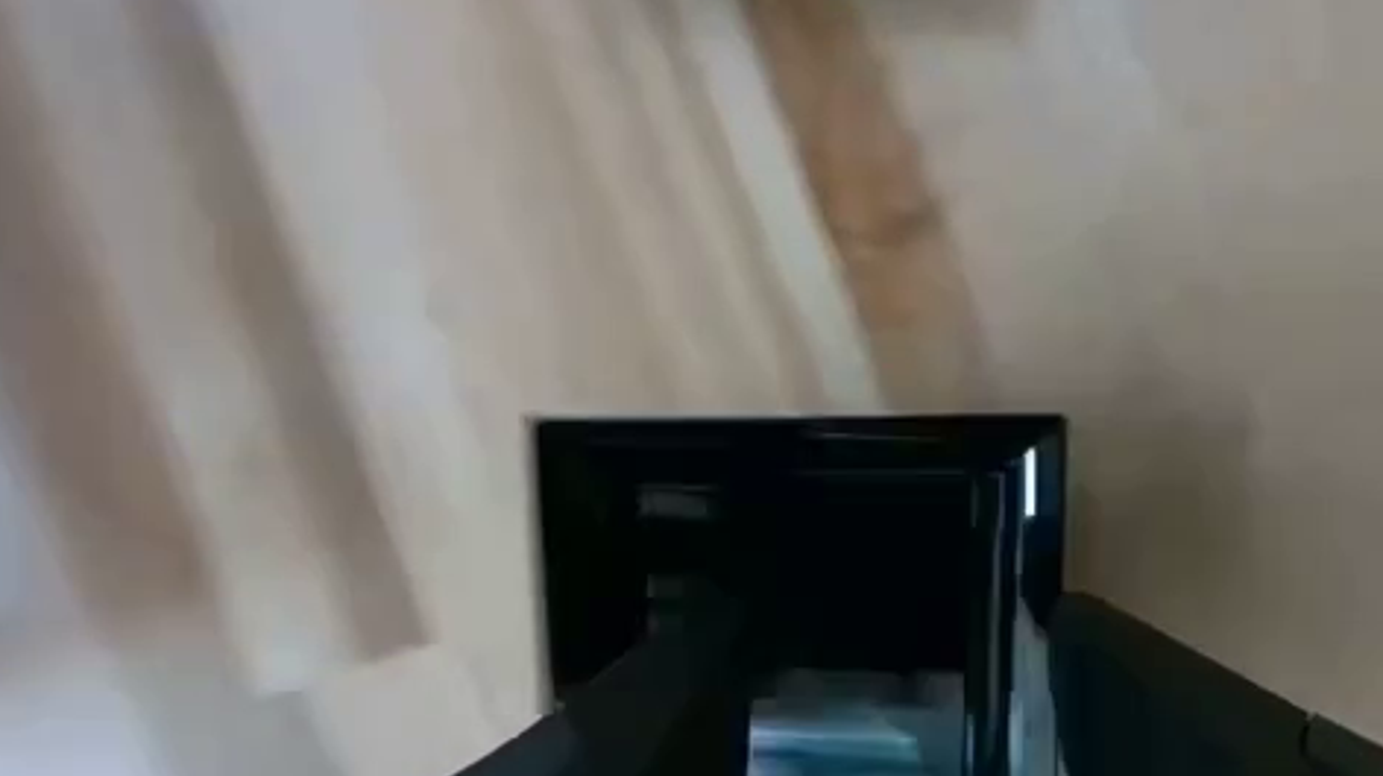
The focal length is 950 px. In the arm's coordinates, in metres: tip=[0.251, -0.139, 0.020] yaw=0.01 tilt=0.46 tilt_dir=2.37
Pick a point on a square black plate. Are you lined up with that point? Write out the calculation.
Square black plate: at (865, 528)
Going straight down, the gripper lands at: (939, 624)
Error right in the image ≈ -0.009 m
Error up in the image ≈ 0.012 m
Image right, in the arm's axes = (cos(yaw), sin(yaw)) = (cos(0.01), sin(0.01)) = (1.000, 0.010)
Image up, in the arm's axes = (-sin(yaw), cos(yaw)) = (-0.010, 1.000)
Move = error right · image right + error up · image up = -0.009 · (1.000, 0.010) + 0.012 · (-0.010, 1.000) = (-0.009, 0.012) m
Target = tip + move = (0.251, -0.139) + (-0.009, 0.012) = (0.242, -0.127) m
Length of the move = √((-0.009)² + 0.012²) = 0.015 m
Lined up (within 0.02 m)? 0.015 < 0.02, so yes
